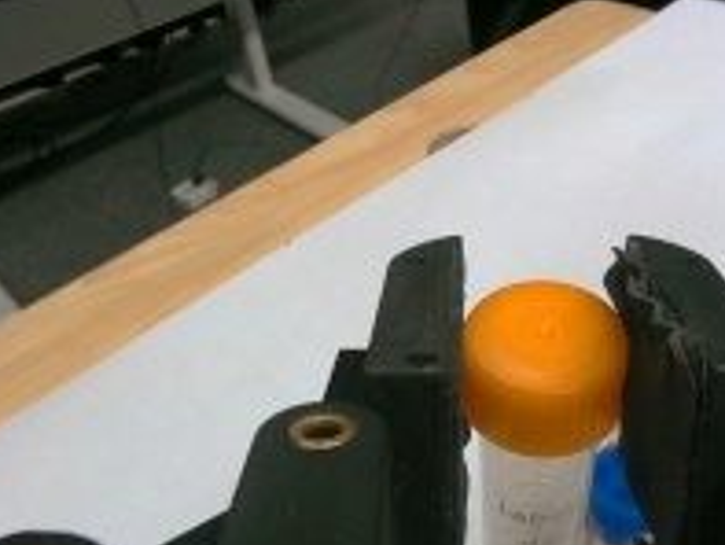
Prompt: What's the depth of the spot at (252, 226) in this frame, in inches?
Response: 19.3in

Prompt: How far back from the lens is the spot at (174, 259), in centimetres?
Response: 47.7cm

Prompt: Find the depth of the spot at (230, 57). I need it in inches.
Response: 84.3in

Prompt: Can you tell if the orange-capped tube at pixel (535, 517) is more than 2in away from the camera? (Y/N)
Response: Y

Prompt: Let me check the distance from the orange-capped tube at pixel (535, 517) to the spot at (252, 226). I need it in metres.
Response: 0.407m

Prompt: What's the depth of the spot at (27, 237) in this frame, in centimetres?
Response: 162.2cm

